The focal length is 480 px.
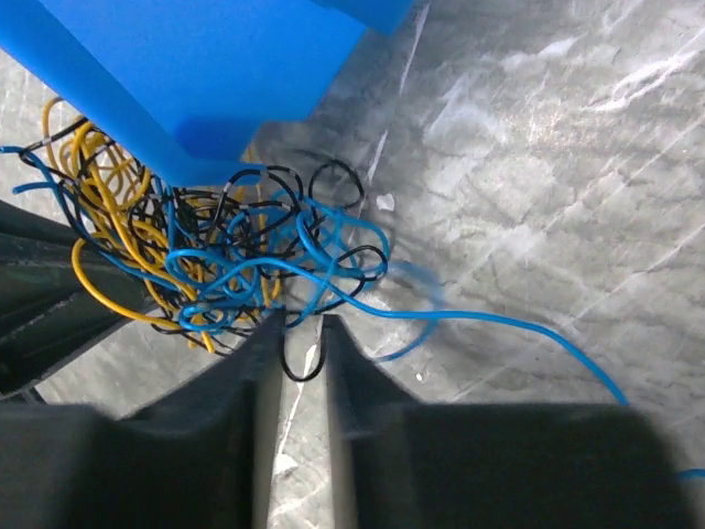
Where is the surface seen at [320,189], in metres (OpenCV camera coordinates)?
(-0.012, -0.028, 0.177)

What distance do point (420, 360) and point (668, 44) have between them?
110 mm

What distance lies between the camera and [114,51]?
8.5cm

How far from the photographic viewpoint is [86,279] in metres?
0.164

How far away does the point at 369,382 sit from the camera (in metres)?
0.089

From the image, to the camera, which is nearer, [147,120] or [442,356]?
[147,120]

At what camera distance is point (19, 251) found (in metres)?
0.155

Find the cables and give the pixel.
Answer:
[210,259]

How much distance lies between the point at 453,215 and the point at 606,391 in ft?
0.213

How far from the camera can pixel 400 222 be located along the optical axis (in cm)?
16.1

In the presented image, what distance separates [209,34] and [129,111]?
0.024 meters

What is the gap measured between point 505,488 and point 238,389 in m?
0.062

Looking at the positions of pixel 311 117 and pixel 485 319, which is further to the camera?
pixel 311 117

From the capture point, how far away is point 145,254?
0.169 meters

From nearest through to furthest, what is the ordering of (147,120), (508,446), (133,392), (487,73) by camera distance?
(508,446)
(147,120)
(487,73)
(133,392)

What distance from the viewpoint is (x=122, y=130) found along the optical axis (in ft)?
0.328

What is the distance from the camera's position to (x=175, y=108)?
4.26 inches

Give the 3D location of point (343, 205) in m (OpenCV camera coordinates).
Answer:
(-0.004, -0.021, 0.173)

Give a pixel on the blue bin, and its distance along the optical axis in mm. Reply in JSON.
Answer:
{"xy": [177, 77], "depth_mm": 102}
